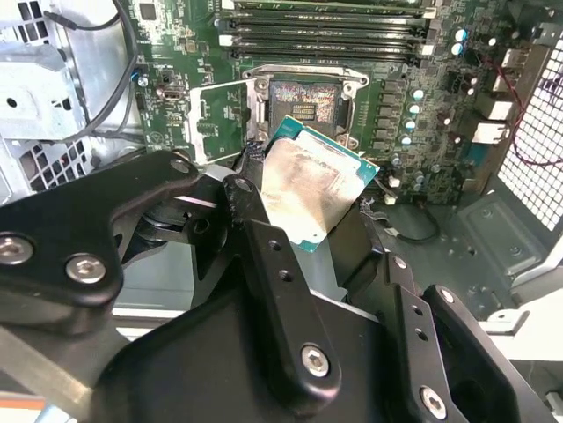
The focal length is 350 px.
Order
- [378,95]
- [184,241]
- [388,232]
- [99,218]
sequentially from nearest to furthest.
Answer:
[99,218]
[184,241]
[378,95]
[388,232]

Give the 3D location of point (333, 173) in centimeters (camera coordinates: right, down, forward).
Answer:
(2.2, -1.5, 14.0)

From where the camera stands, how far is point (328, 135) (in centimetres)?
30.8

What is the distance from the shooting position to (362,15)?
254 mm

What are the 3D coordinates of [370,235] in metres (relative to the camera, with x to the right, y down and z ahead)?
(0.034, 0.010, 0.129)

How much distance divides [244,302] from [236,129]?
10.00 inches

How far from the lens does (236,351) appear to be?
64 millimetres

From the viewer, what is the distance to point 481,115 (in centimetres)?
28.0

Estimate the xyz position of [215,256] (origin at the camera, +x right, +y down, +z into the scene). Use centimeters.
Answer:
(-1.9, 1.4, 10.4)

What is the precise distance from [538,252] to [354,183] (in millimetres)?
169

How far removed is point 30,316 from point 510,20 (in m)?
0.33

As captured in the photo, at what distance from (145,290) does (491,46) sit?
315mm

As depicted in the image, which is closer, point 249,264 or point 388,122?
point 249,264

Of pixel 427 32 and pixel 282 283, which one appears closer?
pixel 282 283

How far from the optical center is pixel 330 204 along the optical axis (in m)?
0.15

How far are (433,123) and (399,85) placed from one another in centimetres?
4.8

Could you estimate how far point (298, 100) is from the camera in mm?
290

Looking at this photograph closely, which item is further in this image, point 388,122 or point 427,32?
point 388,122

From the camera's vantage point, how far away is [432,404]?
0.213ft

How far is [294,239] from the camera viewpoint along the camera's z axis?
6.24 inches

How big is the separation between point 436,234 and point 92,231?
30.5cm

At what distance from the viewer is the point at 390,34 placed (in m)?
0.26

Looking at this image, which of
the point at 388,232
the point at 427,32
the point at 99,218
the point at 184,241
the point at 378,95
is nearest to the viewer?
the point at 99,218
